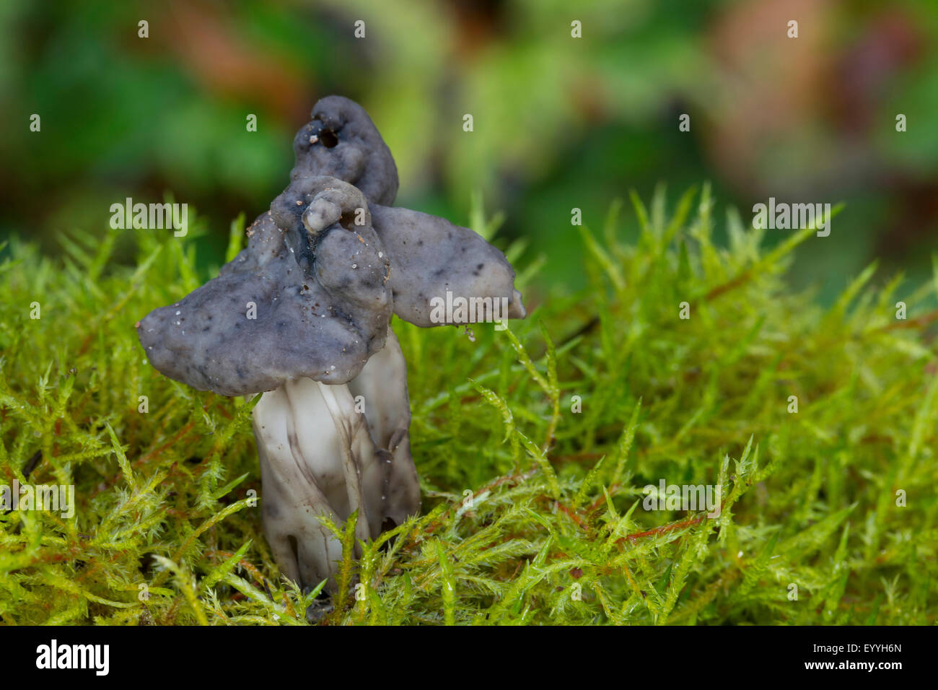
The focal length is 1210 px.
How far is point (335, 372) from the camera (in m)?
0.160
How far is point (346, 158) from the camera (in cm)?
17.6
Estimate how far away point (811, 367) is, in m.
0.242
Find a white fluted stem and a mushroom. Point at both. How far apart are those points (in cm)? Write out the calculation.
White fluted stem: pixel (334, 462), depth ≈ 17.8 cm
Mushroom: pixel (328, 336), depth ≈ 16.2 cm
Offset across the image ≈ 1.8 cm
Depth offset = 17.8 - 16.2 = 1.6 cm
Straight-line distance = √(offset across the image² + depth offset²) = √(1.8² + 1.6²) = 2.4 cm
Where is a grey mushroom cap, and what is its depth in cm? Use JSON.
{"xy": [285, 299], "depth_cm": 16.5}
